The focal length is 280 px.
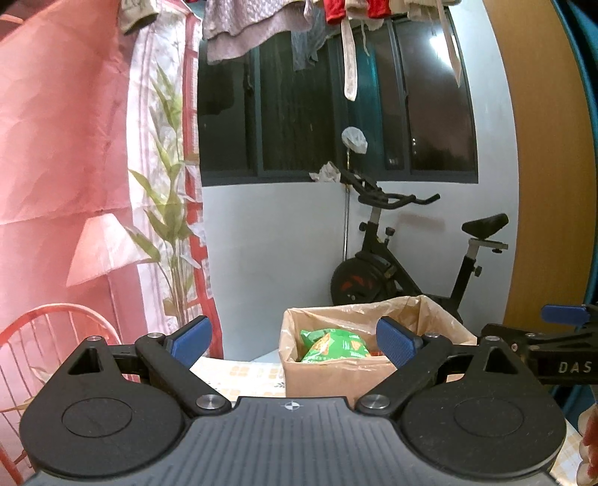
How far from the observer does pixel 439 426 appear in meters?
0.05

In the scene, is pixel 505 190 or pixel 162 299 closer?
pixel 162 299

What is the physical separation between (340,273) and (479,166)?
41.24 inches

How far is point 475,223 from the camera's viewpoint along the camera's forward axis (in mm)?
1039

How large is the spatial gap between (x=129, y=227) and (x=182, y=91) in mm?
501

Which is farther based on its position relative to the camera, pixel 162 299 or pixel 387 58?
pixel 387 58

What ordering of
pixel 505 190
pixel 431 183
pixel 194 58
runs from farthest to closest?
pixel 431 183
pixel 505 190
pixel 194 58

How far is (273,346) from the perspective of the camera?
158.4 centimetres

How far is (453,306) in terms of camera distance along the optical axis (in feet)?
3.93

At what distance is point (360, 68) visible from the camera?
1.78 m

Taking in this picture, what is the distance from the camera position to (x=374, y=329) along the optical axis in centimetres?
52.3

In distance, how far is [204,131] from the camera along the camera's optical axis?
1.35 metres

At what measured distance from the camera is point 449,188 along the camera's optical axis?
135.6 centimetres

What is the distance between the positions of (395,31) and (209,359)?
2.24 metres

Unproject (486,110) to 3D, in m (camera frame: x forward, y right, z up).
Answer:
(1.078, 1.039, 0.764)

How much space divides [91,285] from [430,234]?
1600mm

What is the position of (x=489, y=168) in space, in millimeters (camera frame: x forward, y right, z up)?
(1152, 1032, 446)
